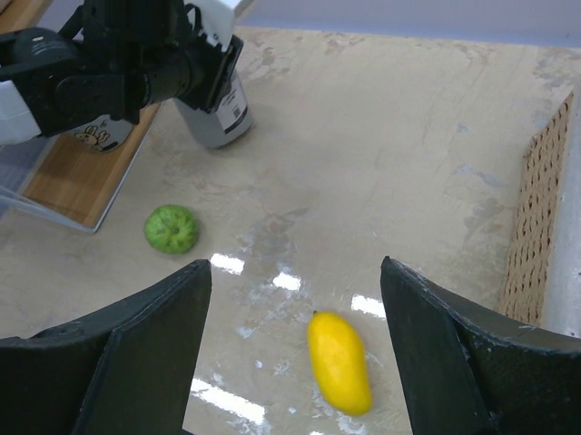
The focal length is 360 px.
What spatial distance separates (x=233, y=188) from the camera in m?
0.583

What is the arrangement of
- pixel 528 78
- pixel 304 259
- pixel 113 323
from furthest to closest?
pixel 528 78
pixel 304 259
pixel 113 323

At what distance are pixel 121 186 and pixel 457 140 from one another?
0.568 meters

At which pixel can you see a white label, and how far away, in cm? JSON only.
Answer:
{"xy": [234, 101], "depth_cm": 53.4}

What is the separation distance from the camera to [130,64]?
31.9 cm

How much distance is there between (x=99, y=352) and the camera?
68 millimetres

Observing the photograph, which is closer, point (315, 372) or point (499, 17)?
point (315, 372)

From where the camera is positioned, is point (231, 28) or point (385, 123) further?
point (385, 123)

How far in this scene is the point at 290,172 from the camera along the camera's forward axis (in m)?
0.572

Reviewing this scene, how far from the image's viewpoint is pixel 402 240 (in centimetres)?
49.3

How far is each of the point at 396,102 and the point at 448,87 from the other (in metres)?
0.085

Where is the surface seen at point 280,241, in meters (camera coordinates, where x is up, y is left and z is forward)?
(-0.027, 0.025, 0.530)

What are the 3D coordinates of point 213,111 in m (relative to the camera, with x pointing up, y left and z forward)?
(0.142, 0.106, 0.452)

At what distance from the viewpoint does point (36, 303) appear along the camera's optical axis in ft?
1.907

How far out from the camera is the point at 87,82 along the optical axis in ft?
0.937

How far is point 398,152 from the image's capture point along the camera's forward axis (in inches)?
21.43

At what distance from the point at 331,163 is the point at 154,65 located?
0.303 m

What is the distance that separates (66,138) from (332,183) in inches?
21.19
